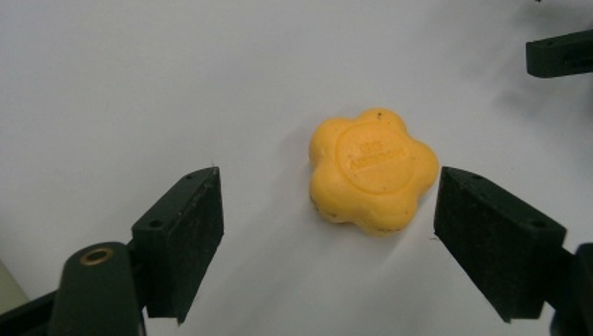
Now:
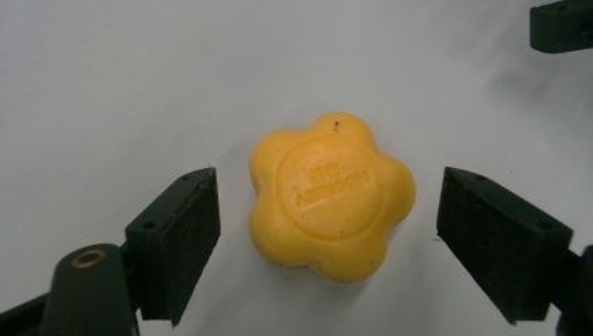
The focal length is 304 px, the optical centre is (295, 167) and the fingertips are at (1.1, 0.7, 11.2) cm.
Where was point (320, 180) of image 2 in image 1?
[368, 152]
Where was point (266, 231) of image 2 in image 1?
[327, 185]
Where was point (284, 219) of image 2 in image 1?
[341, 177]
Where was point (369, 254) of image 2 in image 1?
[405, 206]
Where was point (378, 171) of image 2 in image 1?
[411, 149]
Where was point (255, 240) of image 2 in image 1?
[315, 194]
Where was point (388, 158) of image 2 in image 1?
[417, 142]
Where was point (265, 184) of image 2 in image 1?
[326, 153]
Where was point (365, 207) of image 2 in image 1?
[402, 173]
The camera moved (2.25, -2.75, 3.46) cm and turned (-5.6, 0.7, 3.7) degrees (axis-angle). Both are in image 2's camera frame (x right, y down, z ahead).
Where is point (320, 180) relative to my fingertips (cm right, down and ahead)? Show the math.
Match in image 1: (368, 152)
Lens distortion: small
Without the rotation = (368, 152) rotated by (5.6, -0.7, -3.7) degrees = (363, 117)
Disparity in y = 117 - 180 = -63 px
Pixels from centre = 117 - 167 = -50 px
Depth = (focal length × move down - pixels from centre × move ahead) / disparity = (304 × (-2.75) - (-50) × 3.46) / (-63) = (-836 - (-173)) / (-63) = -663 / (-63) = 10.5 cm
Right of the camera = (x - centre x) × depth / focal length = (320 - 295) × 10.5 / 304 = 0.9 cm
Down from the camera = (y - centre y) × depth / focal length = (180 - 167) × 10.5 / 304 = 0.4 cm
Offset = (right, down, depth) - fingertips = (0.9, 0.4, 10.5) - (1.1, 0.7, 11.2) = (-0.2, -0.3, -0.7) cm
Is that point where the fingertips would close? yes
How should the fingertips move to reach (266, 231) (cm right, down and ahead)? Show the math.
Match in image 1: (327, 185)
Lens distortion: small
Without the rotation = (327, 185) rotated by (5.6, -0.7, -3.7) degrees = (323, 153)
Disparity in y = 153 - 231 = -78 px
Pixels from centre = 153 - 167 = -14 px
Depth = (focal length × move down - pixels from centre × move ahead) / disparity = (304 × (-2.75) - (-14) × 3.46) / (-78) = (-836 - (-48.44)) / (-78) = -787.56 / (-78) = 10.1 cm
Right of the camera = (x - centre x) × depth / focal length = (266 - 295) × 10.1 / 304 = -1.0 cm
Down from the camera = (y - centre y) × depth / focal length = (231 - 167) × 10.1 / 304 = 2.1 cm
Offset = (right, down, depth) - fingertips = (-1.0, 2.1, 10.1) - (1.1, 0.7, 11.2) = (-2.1, 1.4, -1.1) cm
Is that point where the fingertips would close? maybe
